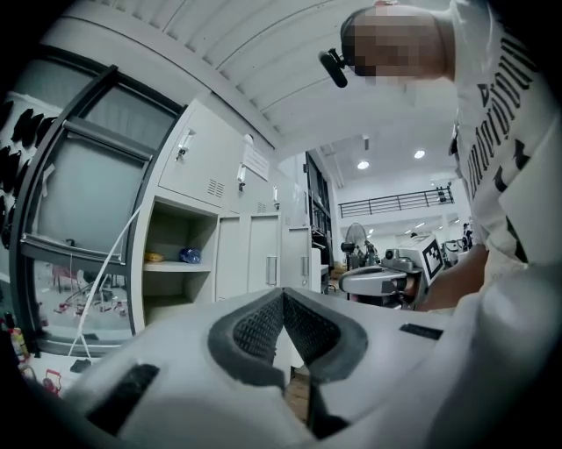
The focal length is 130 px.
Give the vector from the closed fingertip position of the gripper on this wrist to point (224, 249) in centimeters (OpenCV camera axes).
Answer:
(-22.7, 4.7, 37.5)

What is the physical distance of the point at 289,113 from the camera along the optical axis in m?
1.41

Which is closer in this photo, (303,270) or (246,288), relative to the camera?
(246,288)

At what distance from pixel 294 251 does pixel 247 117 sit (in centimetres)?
157.4

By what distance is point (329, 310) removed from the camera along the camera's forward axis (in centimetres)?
6.7

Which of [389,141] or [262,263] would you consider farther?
[389,141]

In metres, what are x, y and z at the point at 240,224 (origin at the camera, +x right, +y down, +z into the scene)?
(-0.152, 0.005, 0.479)

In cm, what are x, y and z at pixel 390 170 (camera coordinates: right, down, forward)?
(510.3, -248.7, 491.6)

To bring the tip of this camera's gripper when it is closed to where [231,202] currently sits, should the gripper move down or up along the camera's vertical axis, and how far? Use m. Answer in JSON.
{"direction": "up", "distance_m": 0.148}

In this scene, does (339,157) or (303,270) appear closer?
(303,270)

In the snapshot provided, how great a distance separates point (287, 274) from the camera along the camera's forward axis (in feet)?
2.11

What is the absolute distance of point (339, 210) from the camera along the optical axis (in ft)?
20.04

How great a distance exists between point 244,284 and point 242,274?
0.04 m

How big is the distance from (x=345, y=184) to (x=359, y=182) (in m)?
0.70

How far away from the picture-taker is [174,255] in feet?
2.02

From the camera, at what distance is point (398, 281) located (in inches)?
5.59

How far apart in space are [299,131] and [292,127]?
10.7 centimetres

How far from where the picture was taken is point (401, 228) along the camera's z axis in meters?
4.88

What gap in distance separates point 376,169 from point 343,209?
2.42 metres

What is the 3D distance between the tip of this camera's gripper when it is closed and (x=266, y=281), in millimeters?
343

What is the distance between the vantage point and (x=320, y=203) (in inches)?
169.85

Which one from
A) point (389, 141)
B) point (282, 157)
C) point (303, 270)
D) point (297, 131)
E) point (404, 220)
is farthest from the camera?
point (404, 220)

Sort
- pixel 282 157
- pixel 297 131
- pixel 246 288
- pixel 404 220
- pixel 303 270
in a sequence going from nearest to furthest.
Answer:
pixel 246 288, pixel 303 270, pixel 297 131, pixel 282 157, pixel 404 220

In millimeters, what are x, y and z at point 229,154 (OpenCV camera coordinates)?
(-244, -328, 565)

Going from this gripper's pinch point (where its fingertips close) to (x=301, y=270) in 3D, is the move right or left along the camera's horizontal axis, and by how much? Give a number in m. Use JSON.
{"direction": "right", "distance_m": 0.093}

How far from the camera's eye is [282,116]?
4.769ft

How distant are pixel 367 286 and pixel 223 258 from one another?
0.47 metres
